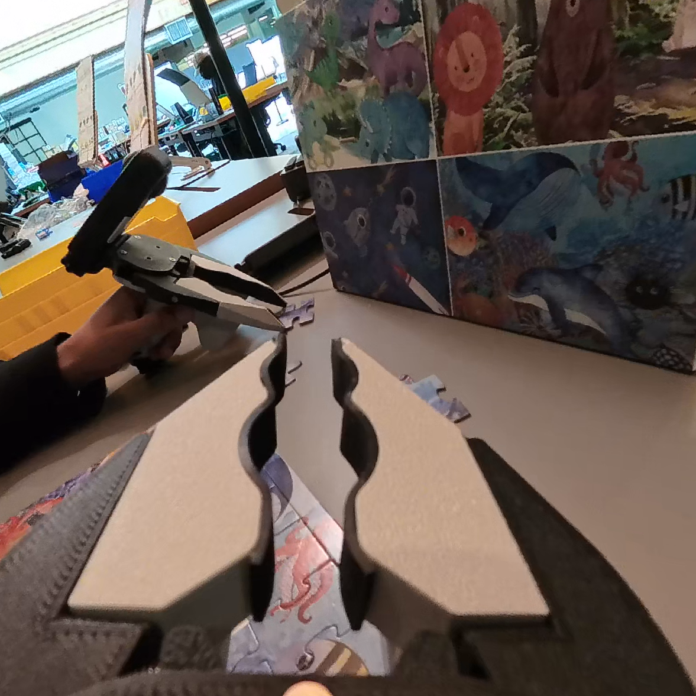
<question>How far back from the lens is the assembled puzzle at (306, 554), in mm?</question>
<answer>229 millimetres</answer>
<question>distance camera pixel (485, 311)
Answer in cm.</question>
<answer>33.7 centimetres</answer>
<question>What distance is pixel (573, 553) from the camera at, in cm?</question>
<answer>7.2 centimetres</answer>
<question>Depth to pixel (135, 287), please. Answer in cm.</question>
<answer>39.3 centimetres</answer>
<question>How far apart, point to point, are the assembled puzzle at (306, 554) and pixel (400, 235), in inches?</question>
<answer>9.5 inches</answer>
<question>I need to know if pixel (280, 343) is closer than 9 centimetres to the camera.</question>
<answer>no</answer>
